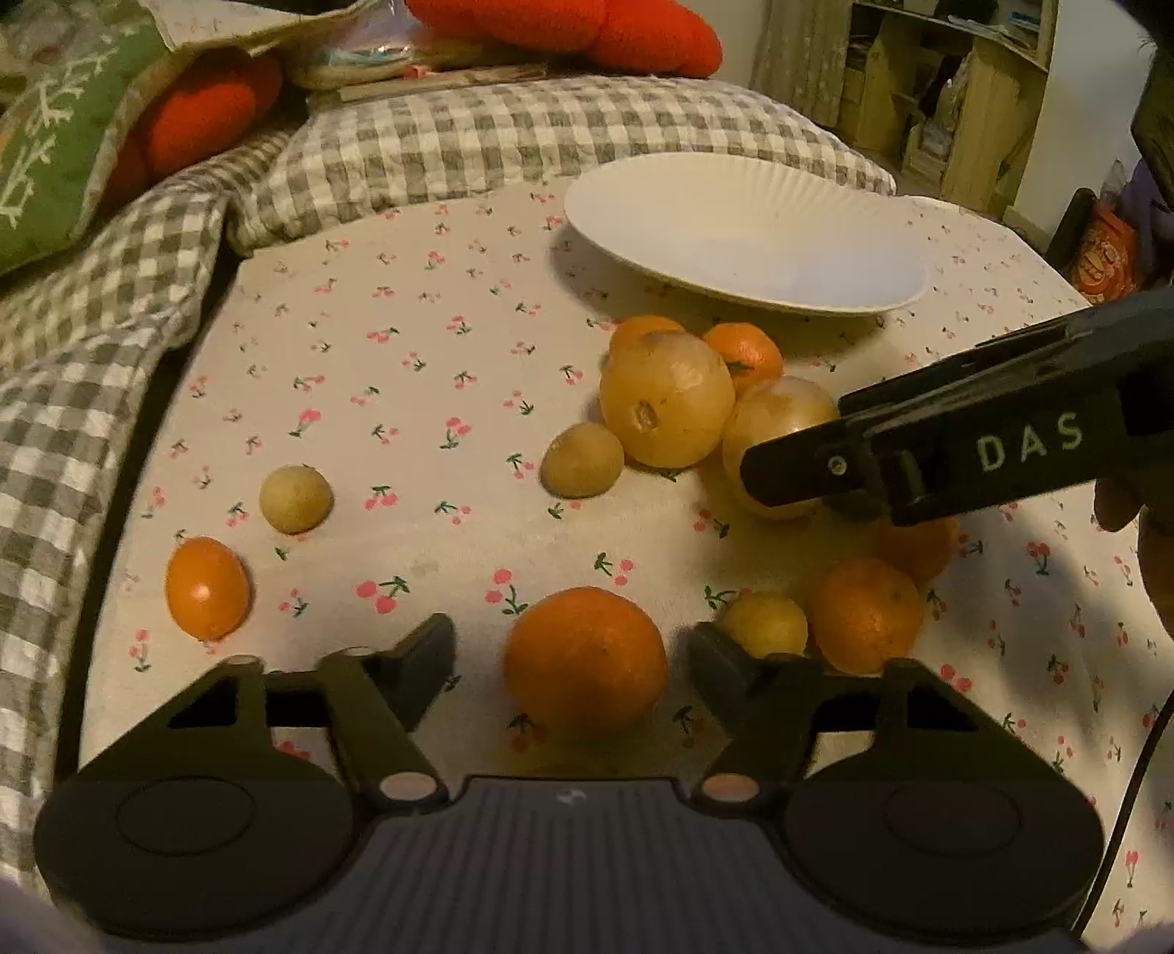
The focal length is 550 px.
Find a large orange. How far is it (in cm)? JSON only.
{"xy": [585, 657], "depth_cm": 12.9}
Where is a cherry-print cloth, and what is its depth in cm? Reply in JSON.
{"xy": [412, 412], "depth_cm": 22.8}
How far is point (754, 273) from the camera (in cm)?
28.4
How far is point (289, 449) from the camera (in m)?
0.219
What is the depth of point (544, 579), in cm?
17.8
